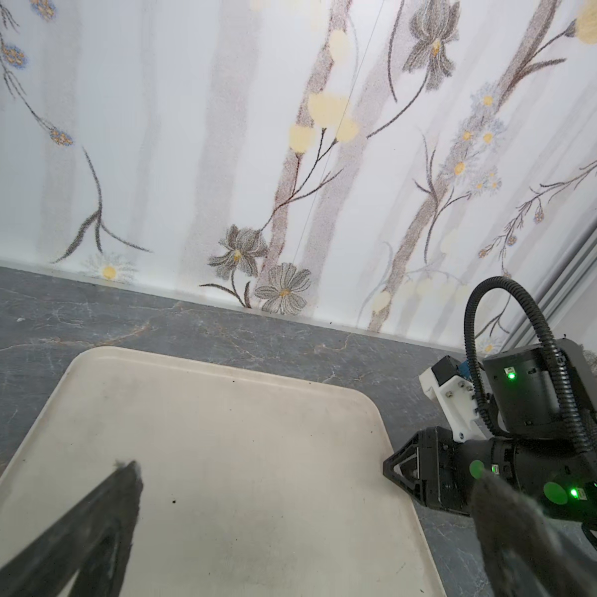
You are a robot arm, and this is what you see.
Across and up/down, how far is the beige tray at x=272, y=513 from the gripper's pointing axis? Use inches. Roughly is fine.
1in left, 9in down
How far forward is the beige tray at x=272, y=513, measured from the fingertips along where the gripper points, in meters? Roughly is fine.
0.14m
